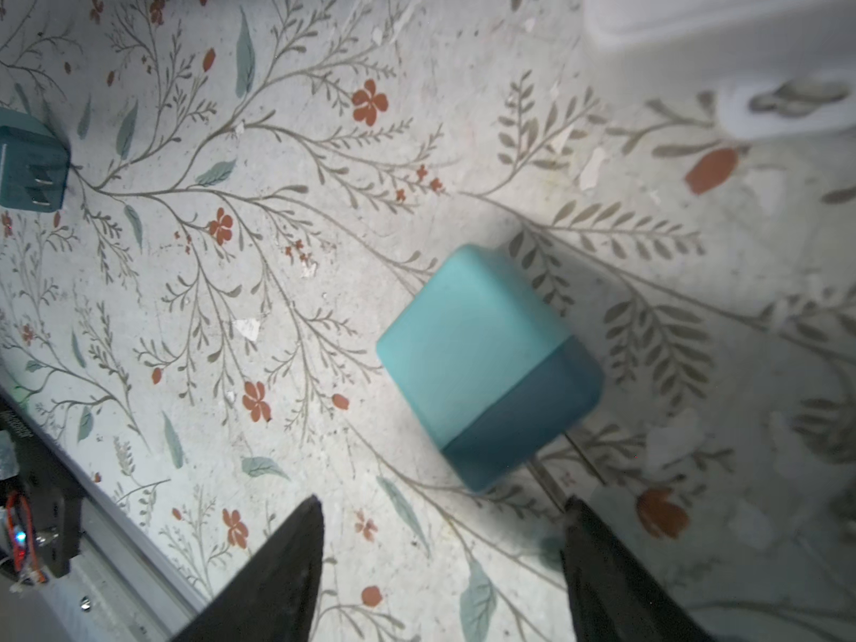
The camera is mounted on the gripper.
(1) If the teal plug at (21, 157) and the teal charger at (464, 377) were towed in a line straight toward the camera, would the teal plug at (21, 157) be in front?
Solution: no
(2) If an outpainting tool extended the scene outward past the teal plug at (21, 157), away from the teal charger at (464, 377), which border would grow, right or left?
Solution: left
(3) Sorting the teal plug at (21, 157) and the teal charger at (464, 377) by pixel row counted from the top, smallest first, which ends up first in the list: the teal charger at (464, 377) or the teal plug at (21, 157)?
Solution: the teal plug
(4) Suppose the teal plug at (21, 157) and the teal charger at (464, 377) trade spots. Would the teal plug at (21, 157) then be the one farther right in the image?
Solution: yes
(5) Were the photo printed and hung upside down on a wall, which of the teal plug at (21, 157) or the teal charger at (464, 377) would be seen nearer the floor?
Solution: the teal plug
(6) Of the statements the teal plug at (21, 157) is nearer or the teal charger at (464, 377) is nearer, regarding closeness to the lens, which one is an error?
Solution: the teal plug is nearer
